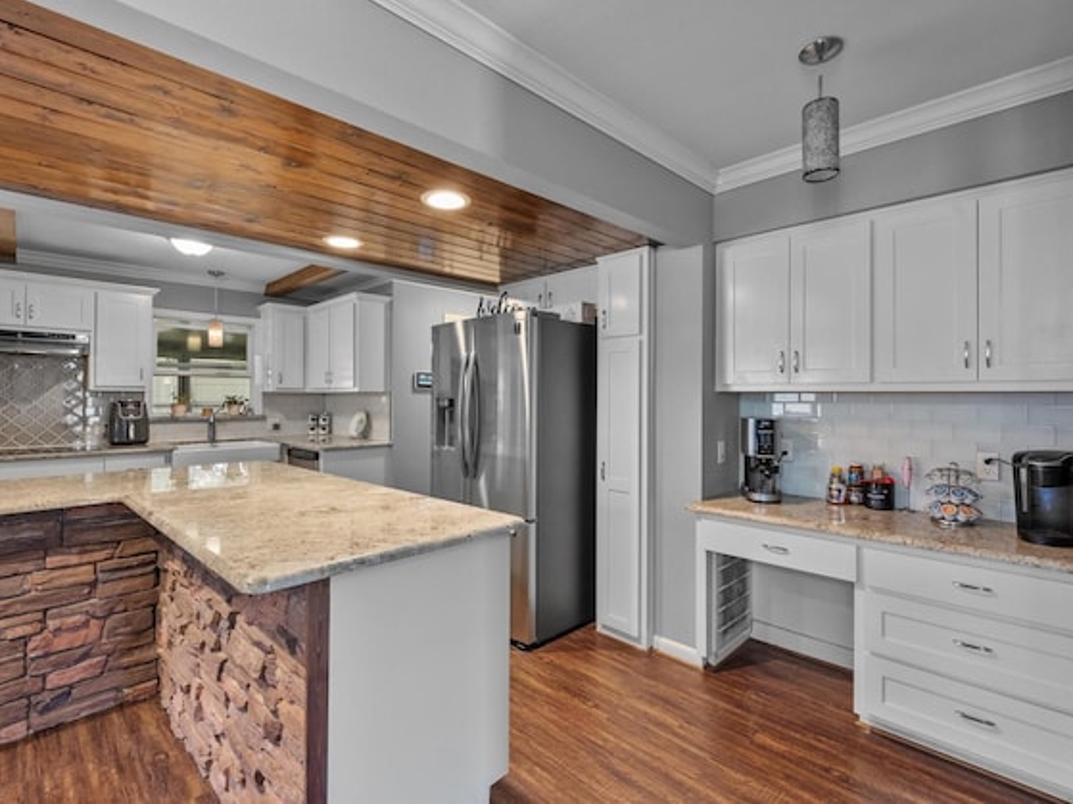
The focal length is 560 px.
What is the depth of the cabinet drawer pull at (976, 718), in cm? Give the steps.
Edge pixels: (955, 713), (996, 727)
Real size ≈ 15.6 cm
Size in pixels = √((996 − 955)² + (727 − 713)²) = 43 px
Depth = focal length × real size / size in pixels = 560 × 15.6 / 43 = 203.2 cm
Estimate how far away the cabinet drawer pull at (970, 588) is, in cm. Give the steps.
Edge pixels: (952, 584), (993, 592)
Real size ≈ 15.3 cm
Size in pixels = √((993 − 952)² + (592 − 584)²) = 42 px
Depth = focal length × real size / size in pixels = 560 × 15.3 / 42 = 204.0 cm
